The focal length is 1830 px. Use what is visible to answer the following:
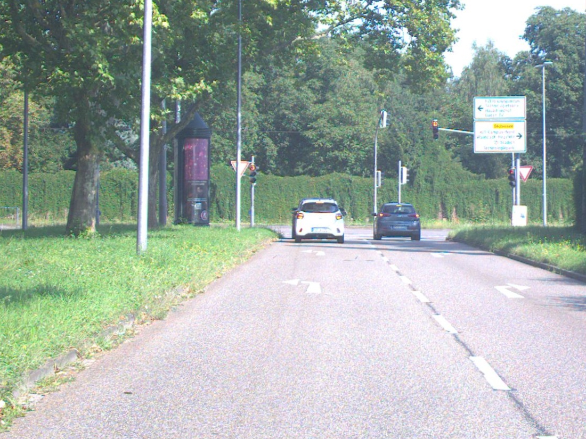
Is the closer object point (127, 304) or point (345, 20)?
point (127, 304)

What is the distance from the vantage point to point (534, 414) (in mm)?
12722

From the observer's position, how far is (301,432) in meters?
11.7

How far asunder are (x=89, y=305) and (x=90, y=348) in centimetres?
193

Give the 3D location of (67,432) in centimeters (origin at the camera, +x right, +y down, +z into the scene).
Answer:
(-141, 133, 1149)

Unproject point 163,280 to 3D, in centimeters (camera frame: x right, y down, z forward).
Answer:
(-168, 78, 2387)

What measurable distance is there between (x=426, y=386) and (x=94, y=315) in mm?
4275

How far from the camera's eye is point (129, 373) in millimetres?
15071

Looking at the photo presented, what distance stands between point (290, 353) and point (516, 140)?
6061cm

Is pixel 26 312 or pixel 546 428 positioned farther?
pixel 26 312

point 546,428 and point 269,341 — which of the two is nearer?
point 546,428

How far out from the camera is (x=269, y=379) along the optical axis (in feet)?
48.6

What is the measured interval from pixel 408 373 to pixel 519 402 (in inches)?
83.1

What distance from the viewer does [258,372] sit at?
602 inches

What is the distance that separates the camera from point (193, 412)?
12609 millimetres

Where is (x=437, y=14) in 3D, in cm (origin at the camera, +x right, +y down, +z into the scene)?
(534, -753, 6729)

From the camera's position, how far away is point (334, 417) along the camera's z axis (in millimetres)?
12419

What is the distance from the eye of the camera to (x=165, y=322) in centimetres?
2090

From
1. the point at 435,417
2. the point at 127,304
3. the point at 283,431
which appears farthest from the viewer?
the point at 127,304

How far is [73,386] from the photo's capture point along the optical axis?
46.3ft

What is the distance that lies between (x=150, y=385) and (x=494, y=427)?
327 centimetres

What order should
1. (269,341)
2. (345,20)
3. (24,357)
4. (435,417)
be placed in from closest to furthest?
(435,417)
(24,357)
(269,341)
(345,20)

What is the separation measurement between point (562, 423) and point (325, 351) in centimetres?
531
